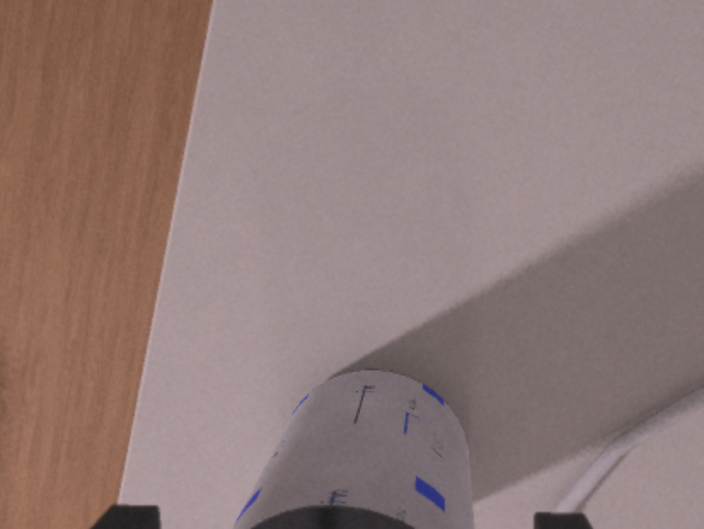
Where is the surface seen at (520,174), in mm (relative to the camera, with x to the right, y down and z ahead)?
(61, -32, 254)

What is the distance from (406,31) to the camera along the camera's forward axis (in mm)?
250

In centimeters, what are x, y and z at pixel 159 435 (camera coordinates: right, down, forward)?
(-7.9, 7.1, 29.1)

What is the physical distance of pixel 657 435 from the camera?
10.46 inches

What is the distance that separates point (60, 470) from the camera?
3.699ft

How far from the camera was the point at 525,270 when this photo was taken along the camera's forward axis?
26.0 centimetres

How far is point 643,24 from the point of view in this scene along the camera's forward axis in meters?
0.240

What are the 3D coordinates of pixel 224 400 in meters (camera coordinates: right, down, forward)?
(-0.051, 0.055, 0.285)

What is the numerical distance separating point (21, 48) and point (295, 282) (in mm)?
905

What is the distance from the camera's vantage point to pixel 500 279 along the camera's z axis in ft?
0.859

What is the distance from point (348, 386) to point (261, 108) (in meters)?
0.105

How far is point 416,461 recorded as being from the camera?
204 millimetres

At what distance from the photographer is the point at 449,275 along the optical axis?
0.264 m

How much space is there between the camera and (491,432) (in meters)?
0.274
